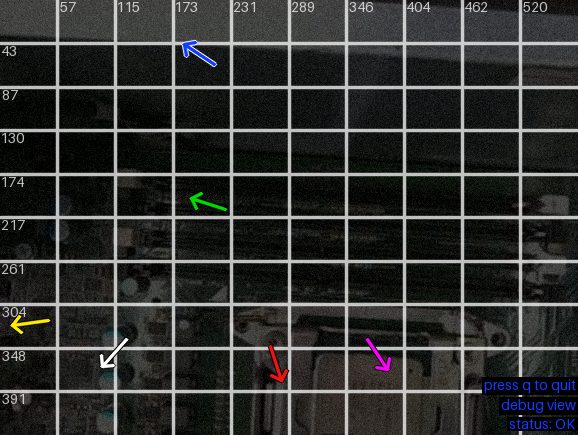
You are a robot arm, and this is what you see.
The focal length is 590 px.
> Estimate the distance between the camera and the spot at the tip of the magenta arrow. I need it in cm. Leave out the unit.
20.7
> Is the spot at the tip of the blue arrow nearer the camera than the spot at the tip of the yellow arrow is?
Yes.
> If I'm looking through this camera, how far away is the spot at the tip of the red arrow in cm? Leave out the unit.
20.9
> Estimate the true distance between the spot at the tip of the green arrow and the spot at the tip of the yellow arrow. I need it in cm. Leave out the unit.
8.1
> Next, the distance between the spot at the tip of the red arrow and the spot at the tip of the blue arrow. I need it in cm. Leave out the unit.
15.8
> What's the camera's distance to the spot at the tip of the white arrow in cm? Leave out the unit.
21.9
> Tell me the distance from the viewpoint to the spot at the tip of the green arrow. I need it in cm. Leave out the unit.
21.8
